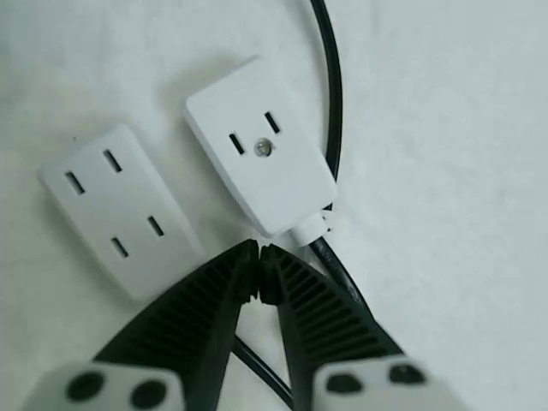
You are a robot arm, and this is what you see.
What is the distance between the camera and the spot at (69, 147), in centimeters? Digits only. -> 13.7
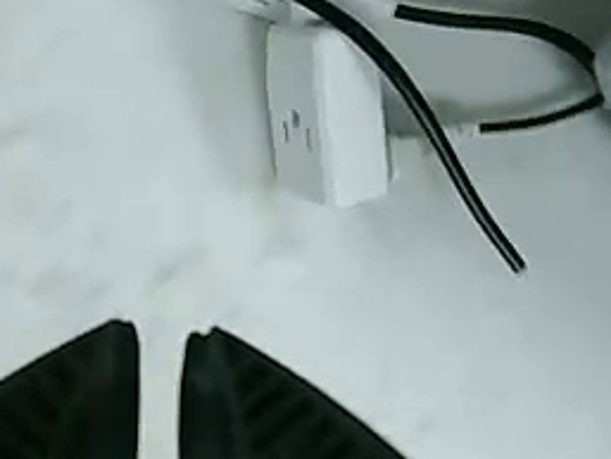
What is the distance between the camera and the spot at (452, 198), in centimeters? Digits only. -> 33.1
